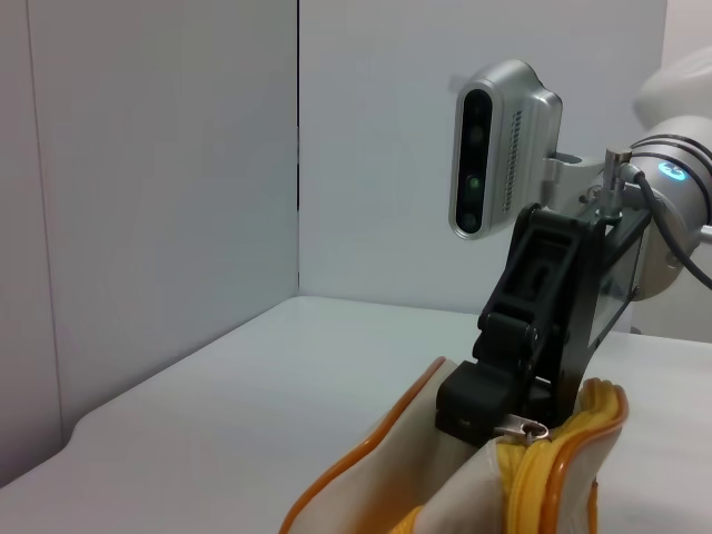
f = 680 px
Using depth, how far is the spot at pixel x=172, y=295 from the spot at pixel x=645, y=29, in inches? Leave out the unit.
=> 21.4
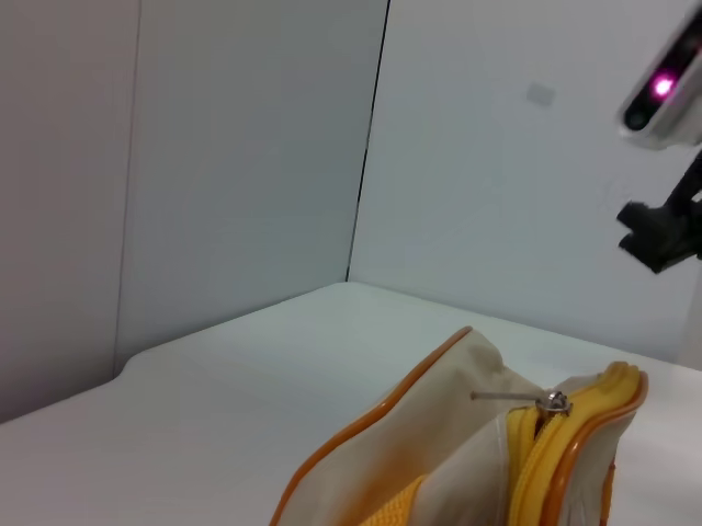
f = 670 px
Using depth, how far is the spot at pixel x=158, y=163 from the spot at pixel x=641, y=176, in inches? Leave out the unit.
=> 20.3
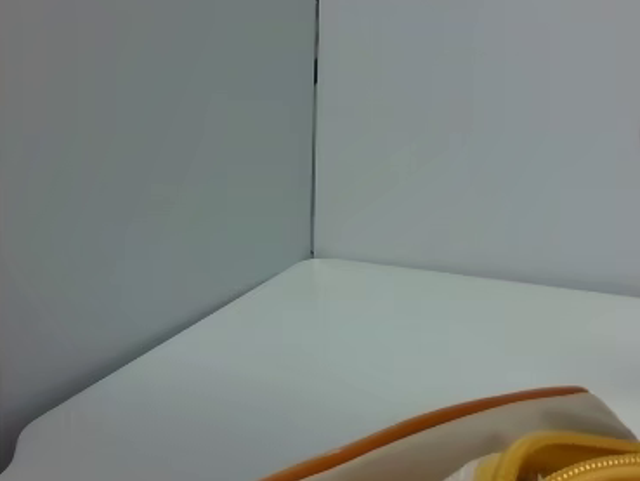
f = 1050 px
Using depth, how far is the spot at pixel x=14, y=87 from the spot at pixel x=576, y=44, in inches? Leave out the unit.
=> 17.6
